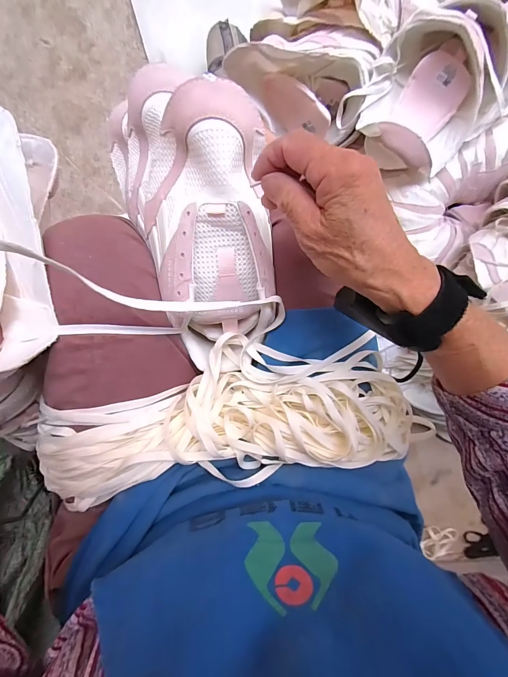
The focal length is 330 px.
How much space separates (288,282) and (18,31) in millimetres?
740

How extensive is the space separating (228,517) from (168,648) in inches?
3.74

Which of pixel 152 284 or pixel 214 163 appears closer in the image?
pixel 214 163

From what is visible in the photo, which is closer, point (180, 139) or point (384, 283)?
point (384, 283)

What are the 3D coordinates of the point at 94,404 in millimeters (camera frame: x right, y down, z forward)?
(-142, 59, 297)

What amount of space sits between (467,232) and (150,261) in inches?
23.68

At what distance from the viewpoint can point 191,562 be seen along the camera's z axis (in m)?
0.230

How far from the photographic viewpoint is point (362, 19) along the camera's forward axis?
51.4 cm

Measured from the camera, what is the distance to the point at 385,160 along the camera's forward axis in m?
0.558

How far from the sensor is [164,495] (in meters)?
0.310

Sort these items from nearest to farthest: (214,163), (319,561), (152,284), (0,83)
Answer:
1. (319,561)
2. (214,163)
3. (152,284)
4. (0,83)

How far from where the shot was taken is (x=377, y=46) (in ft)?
1.802

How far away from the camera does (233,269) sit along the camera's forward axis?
0.298m

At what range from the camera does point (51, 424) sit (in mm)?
307

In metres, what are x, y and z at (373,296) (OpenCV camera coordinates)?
(0.077, -0.027, 0.215)

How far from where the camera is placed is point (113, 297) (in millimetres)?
235

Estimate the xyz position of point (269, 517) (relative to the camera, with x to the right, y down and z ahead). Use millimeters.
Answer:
(12, 141, 262)

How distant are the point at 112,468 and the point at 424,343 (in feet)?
0.903

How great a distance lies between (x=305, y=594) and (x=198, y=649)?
0.075 m

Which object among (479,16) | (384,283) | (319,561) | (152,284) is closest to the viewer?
(384,283)

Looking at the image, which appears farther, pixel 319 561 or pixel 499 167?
pixel 499 167

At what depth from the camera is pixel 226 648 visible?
178 millimetres

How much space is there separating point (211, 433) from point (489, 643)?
0.227 metres
